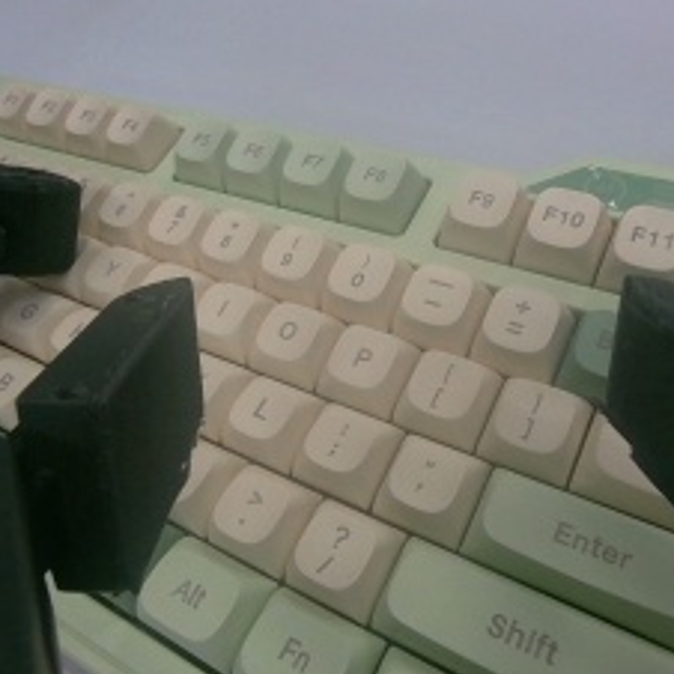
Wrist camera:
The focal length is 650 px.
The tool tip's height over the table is 2 inches.
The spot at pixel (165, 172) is 1 inch above the table.
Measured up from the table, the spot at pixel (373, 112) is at 0 inches.
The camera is 6 inches above the table.
